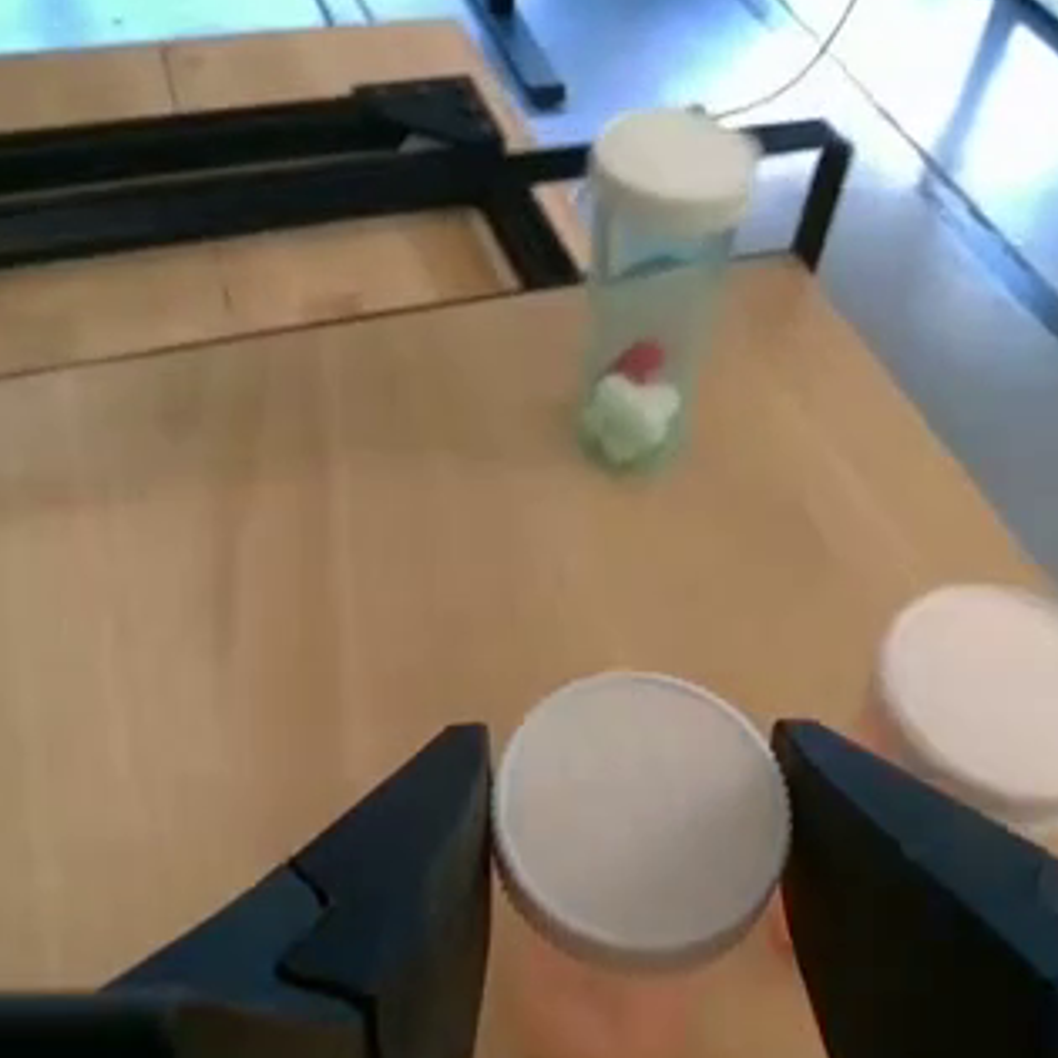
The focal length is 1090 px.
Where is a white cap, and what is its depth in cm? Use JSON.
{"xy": [676, 159], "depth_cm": 17.0}
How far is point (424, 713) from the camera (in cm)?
17.3
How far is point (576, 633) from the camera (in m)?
0.18
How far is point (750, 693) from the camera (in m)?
0.18
